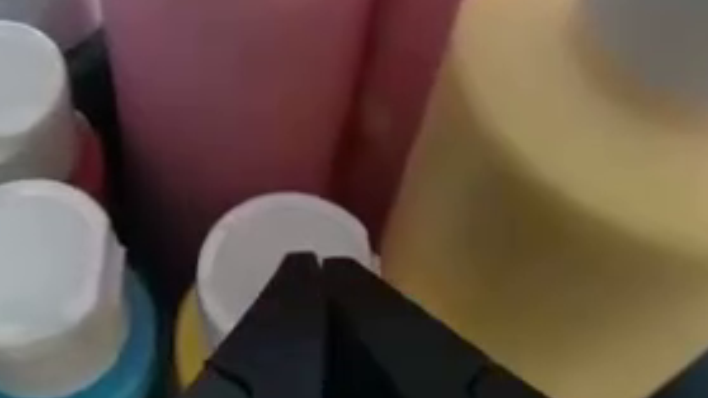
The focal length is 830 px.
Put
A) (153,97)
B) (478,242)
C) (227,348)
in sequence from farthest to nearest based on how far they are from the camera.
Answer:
(153,97), (478,242), (227,348)

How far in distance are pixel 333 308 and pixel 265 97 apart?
5.2 centimetres

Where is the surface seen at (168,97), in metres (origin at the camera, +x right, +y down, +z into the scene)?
(-0.031, -0.017, 0.135)

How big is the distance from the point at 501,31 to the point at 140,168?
89 millimetres

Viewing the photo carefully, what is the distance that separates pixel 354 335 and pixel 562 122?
0.102ft

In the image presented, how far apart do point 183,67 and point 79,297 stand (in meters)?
0.04

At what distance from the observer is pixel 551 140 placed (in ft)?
0.29

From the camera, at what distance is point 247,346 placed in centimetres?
7.8

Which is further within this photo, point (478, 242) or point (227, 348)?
point (478, 242)

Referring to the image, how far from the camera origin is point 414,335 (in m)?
0.08

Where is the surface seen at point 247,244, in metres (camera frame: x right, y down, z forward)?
(-0.016, 0.006, 0.118)

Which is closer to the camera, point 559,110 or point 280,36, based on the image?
point 559,110

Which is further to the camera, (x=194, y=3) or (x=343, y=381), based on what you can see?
(x=194, y=3)

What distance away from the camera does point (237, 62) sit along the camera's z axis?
0.407ft

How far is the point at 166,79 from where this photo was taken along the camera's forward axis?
0.431ft

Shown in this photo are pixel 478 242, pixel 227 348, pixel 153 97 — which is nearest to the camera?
pixel 227 348

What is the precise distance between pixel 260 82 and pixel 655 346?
6.7cm

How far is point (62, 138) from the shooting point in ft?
0.44

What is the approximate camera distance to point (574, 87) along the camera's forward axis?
0.09 metres

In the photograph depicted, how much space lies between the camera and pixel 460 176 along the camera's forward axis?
0.328 ft

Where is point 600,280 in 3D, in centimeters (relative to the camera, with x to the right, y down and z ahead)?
(2.7, 0.9, 9.5)

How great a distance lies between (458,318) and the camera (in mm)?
118
